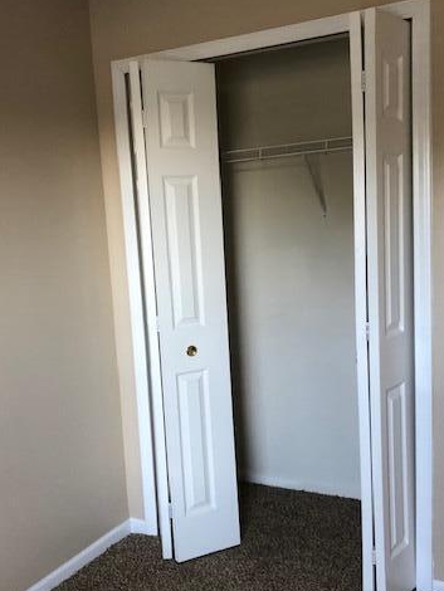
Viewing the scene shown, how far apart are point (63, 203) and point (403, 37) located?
149 cm

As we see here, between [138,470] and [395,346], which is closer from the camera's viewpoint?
[395,346]

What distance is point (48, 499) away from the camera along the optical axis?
276 centimetres

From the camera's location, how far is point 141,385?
10.2 feet

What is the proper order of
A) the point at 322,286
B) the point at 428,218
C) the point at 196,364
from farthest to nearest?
the point at 322,286, the point at 196,364, the point at 428,218

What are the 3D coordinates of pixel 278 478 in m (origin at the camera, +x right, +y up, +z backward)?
(0.32, -1.04, -3.75)

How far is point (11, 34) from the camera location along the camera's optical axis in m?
2.64

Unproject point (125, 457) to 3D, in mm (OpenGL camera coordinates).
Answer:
(-473, -790, -3220)

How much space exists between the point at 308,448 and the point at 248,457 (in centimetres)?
39

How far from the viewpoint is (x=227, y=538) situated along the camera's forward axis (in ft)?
9.89

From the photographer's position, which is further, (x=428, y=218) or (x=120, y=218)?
(x=120, y=218)

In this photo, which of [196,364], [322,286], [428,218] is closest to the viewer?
[428,218]

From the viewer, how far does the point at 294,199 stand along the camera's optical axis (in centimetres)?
354

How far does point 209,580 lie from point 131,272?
4.58 ft

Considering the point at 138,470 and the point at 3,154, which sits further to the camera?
the point at 138,470

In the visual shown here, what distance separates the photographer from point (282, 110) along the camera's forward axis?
139 inches

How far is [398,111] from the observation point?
2439mm

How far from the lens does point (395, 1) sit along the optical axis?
245cm

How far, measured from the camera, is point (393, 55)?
239 cm

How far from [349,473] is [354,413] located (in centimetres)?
34

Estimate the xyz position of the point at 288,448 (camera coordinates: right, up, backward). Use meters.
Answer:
(0.37, -0.86, -3.71)

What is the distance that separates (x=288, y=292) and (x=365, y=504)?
1.42 m

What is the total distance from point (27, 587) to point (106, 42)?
236 centimetres
